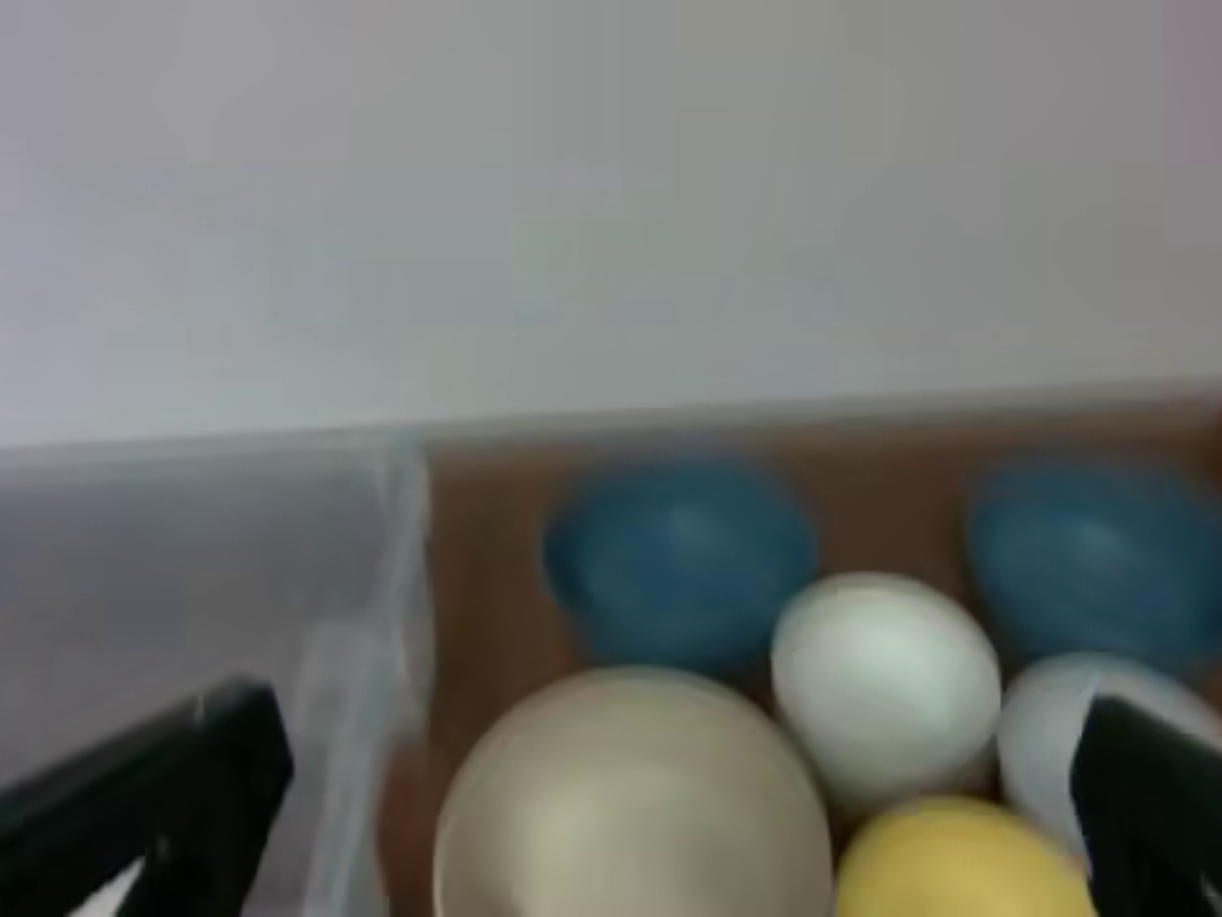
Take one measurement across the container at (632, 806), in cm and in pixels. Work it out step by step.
Physical size ≈ 15.8 cm
Edges: (451, 792), (813, 792)
Size in the image = 813 − 451 = 362 px
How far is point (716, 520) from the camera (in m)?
0.55
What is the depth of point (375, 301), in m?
0.58
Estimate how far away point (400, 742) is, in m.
0.45
